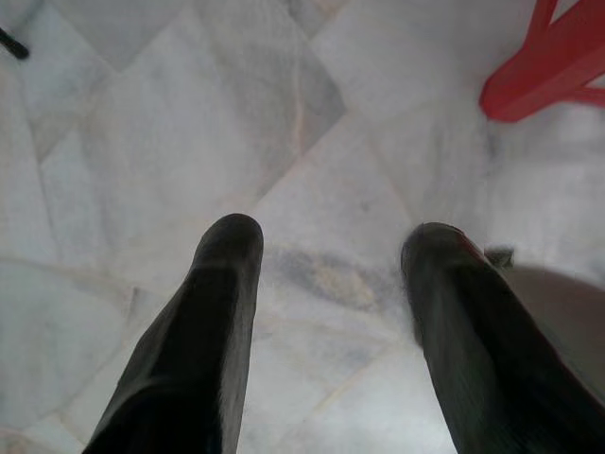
Please report the distance between the lens and point (374, 174). Use millimetres.
622 mm.
What's the camera depth reading for point (128, 296)? Use millimetres.
687 mm.
What depth would a depth sensor at the camera report for point (357, 189)? Use millimetres.
626 mm.
So how far away from us is point (209, 96) in this picture? Use millimetres.
651 mm.
what is distance of point (129, 253) to the camera
Use millimetres.
681 mm.
